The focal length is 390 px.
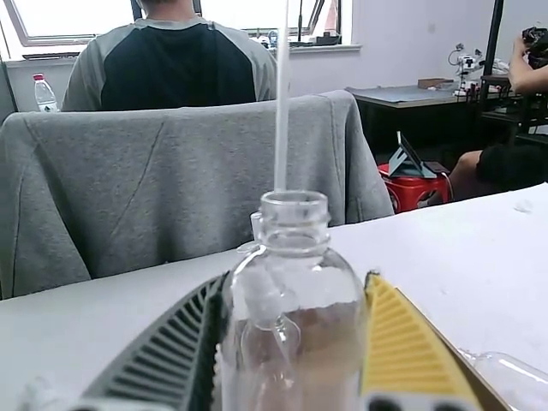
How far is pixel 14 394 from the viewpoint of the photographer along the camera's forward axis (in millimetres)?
322

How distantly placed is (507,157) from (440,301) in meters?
0.924

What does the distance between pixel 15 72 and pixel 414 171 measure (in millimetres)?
1528

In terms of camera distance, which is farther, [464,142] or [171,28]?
[464,142]

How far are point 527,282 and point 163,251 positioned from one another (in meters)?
0.432

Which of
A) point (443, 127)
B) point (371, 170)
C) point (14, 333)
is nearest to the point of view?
point (14, 333)

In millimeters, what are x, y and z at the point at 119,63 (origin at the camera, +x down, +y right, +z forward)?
(-239, -261, 650)

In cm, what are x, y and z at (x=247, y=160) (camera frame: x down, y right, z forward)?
(-5.8, -3.5, 48.7)

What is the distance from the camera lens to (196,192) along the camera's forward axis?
1.542 feet

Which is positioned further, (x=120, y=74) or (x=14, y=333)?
(x=120, y=74)

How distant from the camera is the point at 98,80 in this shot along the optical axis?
2.112 ft

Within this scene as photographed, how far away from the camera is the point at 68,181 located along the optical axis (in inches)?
17.13

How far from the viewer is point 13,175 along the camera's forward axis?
0.419m

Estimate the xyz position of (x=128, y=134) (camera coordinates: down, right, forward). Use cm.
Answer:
(-8.0, -16.2, 42.4)

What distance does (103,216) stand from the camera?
1.499 ft

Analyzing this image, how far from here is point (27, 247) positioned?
44.0 centimetres

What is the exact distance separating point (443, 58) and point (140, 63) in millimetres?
2345

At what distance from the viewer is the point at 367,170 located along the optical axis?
1.895 ft

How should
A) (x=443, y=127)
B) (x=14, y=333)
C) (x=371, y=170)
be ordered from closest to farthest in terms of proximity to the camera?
(x=14, y=333)
(x=371, y=170)
(x=443, y=127)

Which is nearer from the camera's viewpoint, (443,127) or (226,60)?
(226,60)

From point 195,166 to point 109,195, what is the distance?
10.4cm

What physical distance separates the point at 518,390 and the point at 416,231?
0.275 m

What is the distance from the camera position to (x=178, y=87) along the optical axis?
2.222 ft
